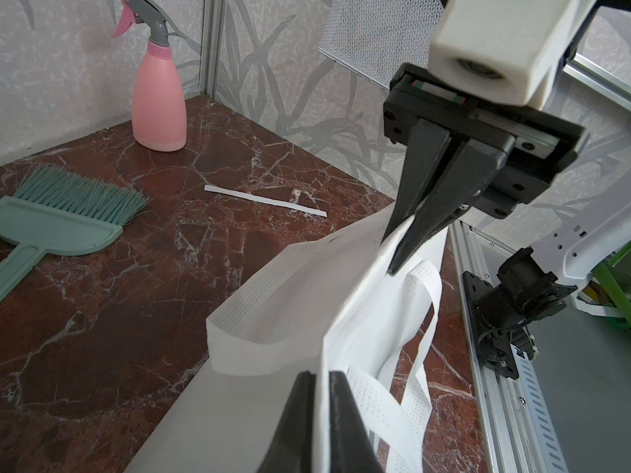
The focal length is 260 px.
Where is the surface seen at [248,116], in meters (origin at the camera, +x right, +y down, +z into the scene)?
(-0.188, -0.318, 0.749)

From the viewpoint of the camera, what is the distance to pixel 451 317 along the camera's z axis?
475mm

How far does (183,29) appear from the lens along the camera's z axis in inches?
22.83

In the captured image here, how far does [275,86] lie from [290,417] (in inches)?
29.26

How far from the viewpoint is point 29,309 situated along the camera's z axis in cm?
26.0

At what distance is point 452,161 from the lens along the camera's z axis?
0.139 m

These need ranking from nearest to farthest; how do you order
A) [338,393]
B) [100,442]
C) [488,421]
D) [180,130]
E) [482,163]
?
[338,393] < [482,163] < [100,442] < [488,421] < [180,130]

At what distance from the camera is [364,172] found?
2.449 feet

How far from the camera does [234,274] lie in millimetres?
368

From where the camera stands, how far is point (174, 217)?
39.4 cm

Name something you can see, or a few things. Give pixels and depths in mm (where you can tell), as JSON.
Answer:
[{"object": "green dustpan brush", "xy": [63, 216], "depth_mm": 323}, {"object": "white strip", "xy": [264, 200], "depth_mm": 495}, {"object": "bag", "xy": [270, 295]}]

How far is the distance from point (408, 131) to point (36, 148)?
0.506 metres

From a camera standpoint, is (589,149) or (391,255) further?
(589,149)

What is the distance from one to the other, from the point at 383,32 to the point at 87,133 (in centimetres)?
58.3

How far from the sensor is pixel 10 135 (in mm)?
377

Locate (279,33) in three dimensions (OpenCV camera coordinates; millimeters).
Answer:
(-84, -443, 617)

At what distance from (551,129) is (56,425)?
38.8cm

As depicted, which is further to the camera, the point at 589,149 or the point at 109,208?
the point at 589,149
